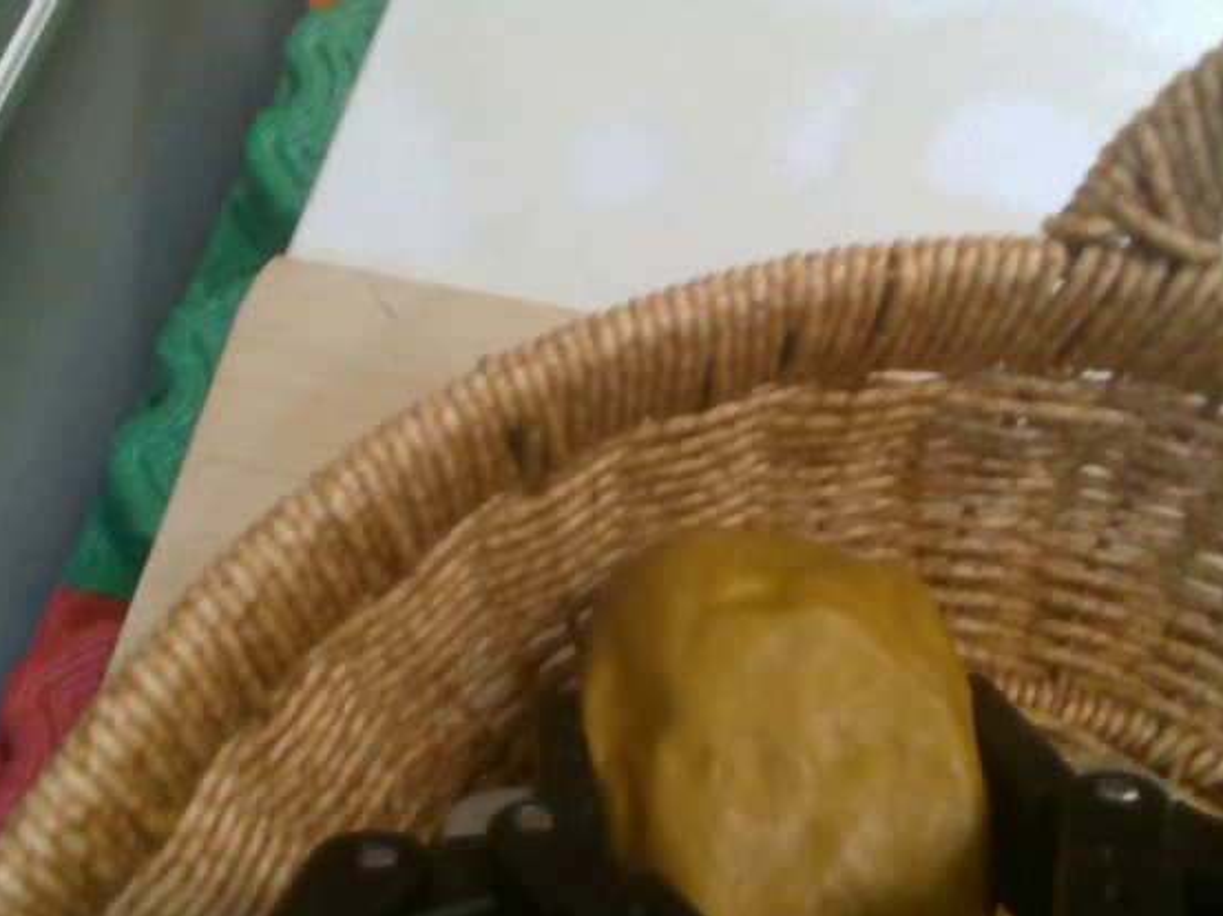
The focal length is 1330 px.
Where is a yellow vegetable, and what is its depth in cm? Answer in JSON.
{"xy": [786, 753], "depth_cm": 15.9}
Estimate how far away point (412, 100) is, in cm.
31.0
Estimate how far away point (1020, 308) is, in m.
0.186
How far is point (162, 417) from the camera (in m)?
0.510
